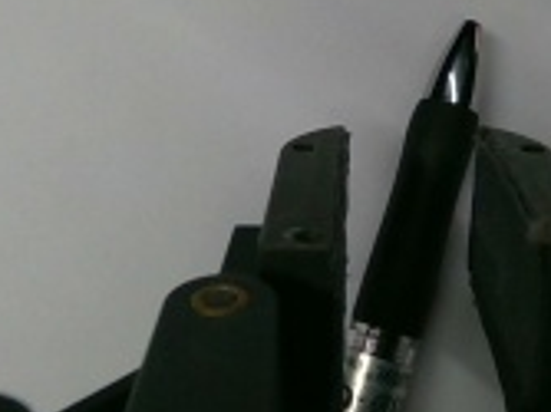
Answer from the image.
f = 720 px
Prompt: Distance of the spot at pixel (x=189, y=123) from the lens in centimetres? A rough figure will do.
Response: 14 cm

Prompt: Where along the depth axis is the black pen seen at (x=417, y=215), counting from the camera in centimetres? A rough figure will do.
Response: 12 cm

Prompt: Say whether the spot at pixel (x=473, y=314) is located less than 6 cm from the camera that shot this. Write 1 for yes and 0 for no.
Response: 0

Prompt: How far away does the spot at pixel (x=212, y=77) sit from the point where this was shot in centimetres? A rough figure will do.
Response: 14 cm

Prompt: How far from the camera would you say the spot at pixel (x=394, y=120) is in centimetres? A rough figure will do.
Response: 13 cm

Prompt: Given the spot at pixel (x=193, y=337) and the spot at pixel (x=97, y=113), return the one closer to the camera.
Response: The spot at pixel (x=193, y=337)

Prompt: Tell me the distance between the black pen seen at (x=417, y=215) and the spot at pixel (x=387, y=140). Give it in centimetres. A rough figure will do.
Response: 2 cm

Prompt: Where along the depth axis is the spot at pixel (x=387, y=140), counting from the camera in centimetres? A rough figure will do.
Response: 13 cm

